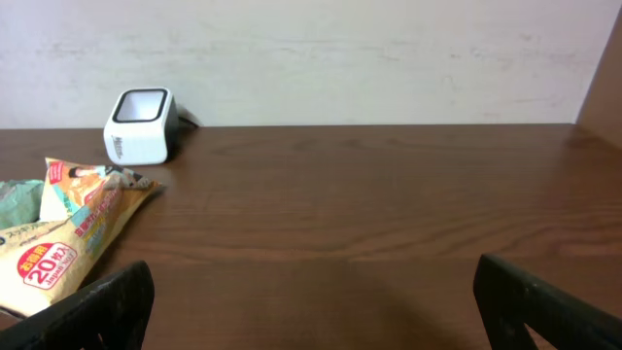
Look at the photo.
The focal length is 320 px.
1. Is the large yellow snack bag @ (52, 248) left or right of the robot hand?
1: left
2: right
1: left
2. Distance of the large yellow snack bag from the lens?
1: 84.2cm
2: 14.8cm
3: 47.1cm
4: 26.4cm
4: 26.4cm
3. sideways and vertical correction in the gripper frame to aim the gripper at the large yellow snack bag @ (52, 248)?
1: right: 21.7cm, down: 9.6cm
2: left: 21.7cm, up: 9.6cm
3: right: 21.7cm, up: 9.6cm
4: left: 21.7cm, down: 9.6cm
4: left: 21.7cm, down: 9.6cm
